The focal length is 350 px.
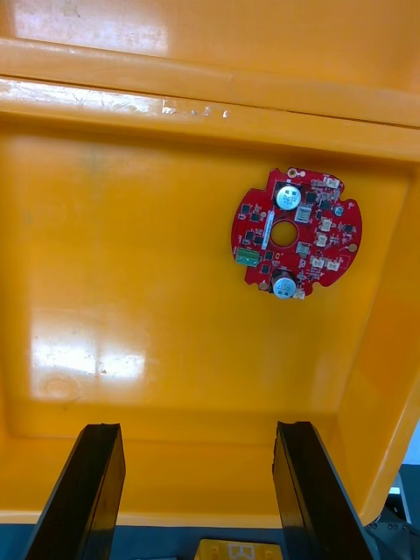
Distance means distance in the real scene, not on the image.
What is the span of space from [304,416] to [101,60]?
1.039ft

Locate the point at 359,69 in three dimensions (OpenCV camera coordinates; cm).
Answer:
(10.1, -12.9, 21.8)

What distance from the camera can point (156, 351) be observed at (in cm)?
28.6

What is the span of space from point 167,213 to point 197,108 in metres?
0.09

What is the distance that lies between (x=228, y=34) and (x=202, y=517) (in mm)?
345

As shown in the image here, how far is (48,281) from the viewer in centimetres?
25.9

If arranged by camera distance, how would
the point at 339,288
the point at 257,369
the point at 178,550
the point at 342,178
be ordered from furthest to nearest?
the point at 178,550 > the point at 257,369 > the point at 339,288 > the point at 342,178

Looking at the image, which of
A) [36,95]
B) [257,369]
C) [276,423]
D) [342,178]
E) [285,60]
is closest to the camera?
[36,95]

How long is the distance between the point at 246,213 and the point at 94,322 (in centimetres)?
14.6

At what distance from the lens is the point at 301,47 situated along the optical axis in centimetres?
21.2

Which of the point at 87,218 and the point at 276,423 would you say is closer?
the point at 87,218

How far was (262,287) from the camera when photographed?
262 mm

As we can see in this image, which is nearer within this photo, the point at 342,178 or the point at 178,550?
the point at 342,178

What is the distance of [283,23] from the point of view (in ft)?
0.68

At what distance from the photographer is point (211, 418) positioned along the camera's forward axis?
315 millimetres

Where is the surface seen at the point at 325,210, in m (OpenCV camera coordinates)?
(0.085, -0.042, 0.237)

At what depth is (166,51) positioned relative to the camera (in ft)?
0.69

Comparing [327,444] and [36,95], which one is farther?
[327,444]

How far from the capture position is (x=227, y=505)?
27.7 centimetres

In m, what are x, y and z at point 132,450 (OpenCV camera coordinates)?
(-0.063, 0.164, 0.314)

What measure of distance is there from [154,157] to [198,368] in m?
0.17

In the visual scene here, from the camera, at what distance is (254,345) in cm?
28.8

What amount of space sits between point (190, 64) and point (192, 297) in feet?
0.53
